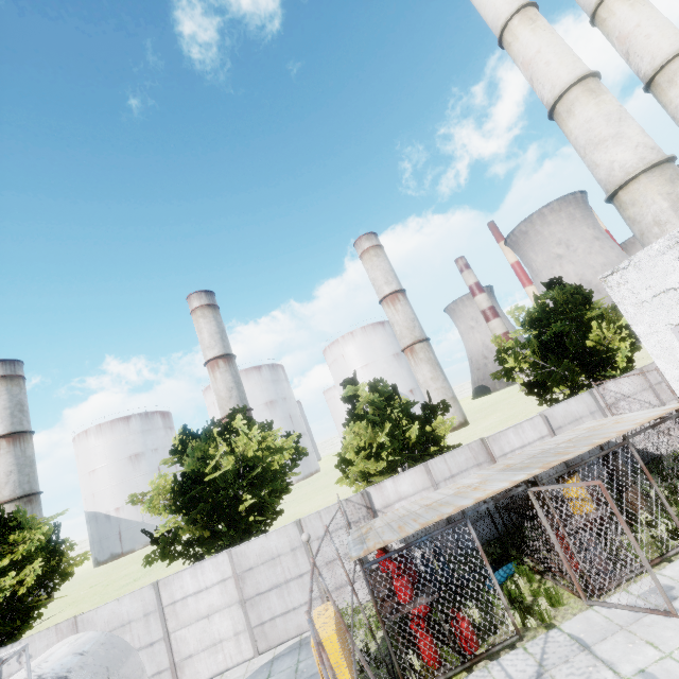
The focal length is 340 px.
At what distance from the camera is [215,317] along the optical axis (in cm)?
6538

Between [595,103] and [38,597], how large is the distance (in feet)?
120

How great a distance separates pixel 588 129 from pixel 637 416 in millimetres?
15710

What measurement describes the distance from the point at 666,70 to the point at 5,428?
90969mm

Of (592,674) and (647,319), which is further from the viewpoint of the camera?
(647,319)

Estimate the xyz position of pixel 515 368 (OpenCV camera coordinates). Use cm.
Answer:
(1089, 181, 2105)

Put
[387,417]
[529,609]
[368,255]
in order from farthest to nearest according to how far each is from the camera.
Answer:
[368,255] > [387,417] > [529,609]

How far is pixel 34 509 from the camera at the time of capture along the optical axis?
56500 millimetres

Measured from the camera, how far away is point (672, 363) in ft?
39.9

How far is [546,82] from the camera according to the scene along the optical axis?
1917 centimetres

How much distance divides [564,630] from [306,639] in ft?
28.9

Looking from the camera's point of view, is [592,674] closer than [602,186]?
Yes

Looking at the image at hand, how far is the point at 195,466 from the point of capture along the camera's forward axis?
16.2 meters

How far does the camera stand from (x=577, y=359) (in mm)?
17375

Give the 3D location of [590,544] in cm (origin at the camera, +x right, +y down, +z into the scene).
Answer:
(692, 566, 937)

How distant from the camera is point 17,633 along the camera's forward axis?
1429cm

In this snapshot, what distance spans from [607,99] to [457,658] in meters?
24.8

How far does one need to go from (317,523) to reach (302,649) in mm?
3864

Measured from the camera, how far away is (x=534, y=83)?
786 inches

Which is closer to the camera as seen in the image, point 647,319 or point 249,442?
point 647,319

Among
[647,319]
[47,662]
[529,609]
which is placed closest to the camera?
[47,662]

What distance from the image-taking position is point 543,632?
27.0ft

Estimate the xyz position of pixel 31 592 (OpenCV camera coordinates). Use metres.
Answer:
(-13.71, 11.26, 15.10)
